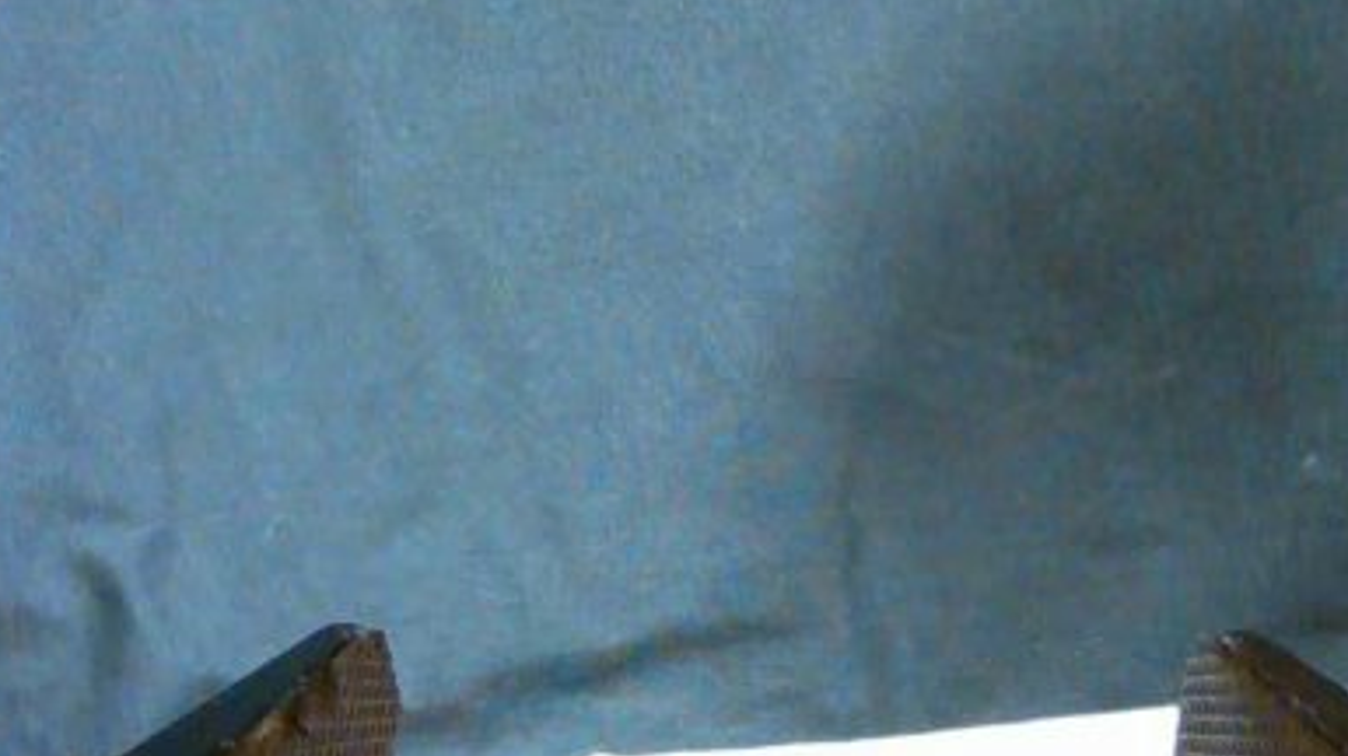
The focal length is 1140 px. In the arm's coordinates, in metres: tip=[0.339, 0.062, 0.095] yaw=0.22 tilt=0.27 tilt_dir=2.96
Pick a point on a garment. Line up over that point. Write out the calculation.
Garment: pixel (800, 190)
Spot straight below the gripper: (939, 294)
Gap right in the picture ≈ -0.024 m
Gap up in the picture ≈ 0.016 m
Picture right, in the arm's axes = (cos(yaw), sin(yaw)) = (cos(0.22), sin(0.22)) = (0.976, 0.218)
Picture up, in the arm's axes = (-sin(yaw), cos(yaw)) = (-0.218, 0.976)
Move = gap right · picture right + gap up · picture up = -0.024 · (0.976, 0.218) + 0.016 · (-0.218, 0.976) = (-0.027, 0.010) m
Goal = tip + move = (0.339, 0.062) + (-0.027, 0.010) = (0.312, 0.072) m
Length of the move = √((-0.027)² + 0.010²) = 0.029 m
Already lined up (within 0.02 m)? 0.029 ≥ 0.02, so no
